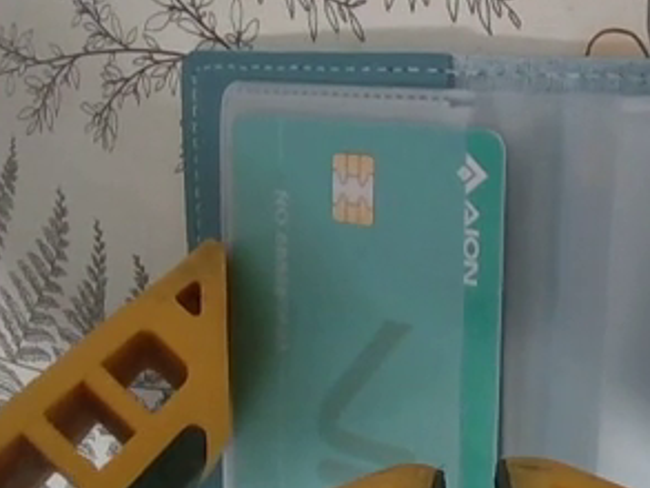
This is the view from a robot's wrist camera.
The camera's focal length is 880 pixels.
The distance from the surface at (553, 316) to the teal credit card at (356, 322) is 34 mm.
The picture puts the teal credit card at (356, 322) at a depth of 142 mm.
The distance between the lens and the surface at (553, 316) is 121 mm.
The camera depth at the surface at (482, 100) is 122 mm.
The estimated depth of the surface at (218, 480) from the camera is 170 mm.
Along the camera's viewing axis, the surface at (267, 307) is 154 mm out.
The surface at (378, 198) is at a depth of 135 mm.
Seen from the camera, the surface at (129, 353) lies at a depth of 141 mm.
